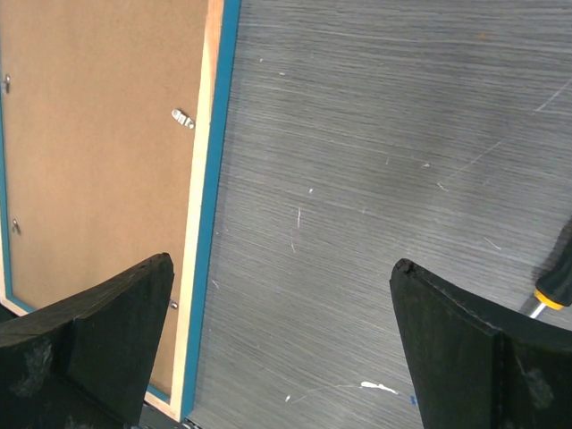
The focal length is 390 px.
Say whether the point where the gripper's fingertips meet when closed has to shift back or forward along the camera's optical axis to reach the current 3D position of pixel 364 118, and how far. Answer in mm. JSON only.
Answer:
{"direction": "forward", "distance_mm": 122}

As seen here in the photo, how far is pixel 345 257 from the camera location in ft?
0.977

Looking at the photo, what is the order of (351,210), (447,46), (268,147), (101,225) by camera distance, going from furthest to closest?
(101,225)
(268,147)
(351,210)
(447,46)

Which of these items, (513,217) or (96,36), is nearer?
(513,217)

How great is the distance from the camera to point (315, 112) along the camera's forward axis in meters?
0.287

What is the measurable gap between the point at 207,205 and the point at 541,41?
262 mm

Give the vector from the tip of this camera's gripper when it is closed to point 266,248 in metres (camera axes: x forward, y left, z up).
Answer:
(0.181, 0.014, -0.009)

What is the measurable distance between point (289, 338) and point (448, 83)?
23.5cm

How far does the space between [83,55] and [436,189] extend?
14.13 inches

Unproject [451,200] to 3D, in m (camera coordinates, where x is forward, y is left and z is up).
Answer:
(0.254, -0.109, 0.009)

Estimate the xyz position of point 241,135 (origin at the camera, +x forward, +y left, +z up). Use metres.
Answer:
(0.321, 0.036, 0.065)

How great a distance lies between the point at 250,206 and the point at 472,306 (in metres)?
0.250

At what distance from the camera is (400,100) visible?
257mm

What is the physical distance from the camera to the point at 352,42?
0.265 metres

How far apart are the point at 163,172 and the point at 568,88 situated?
1.012 ft

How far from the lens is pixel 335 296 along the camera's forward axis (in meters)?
0.308

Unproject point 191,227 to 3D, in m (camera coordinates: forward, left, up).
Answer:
(0.344, 0.084, -0.012)

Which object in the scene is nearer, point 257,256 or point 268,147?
point 268,147

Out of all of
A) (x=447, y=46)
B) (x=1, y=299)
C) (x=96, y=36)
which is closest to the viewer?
(x=447, y=46)

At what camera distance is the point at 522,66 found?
0.222 meters

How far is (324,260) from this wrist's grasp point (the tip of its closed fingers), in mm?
162

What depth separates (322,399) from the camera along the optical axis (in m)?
0.332

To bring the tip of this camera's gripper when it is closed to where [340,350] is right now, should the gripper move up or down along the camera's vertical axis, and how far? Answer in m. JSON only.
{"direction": "down", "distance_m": 0.092}

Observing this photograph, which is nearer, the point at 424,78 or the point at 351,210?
the point at 424,78

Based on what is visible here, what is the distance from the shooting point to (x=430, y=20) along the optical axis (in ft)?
0.786

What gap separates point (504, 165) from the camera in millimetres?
236

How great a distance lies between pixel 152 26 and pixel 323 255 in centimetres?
24.8
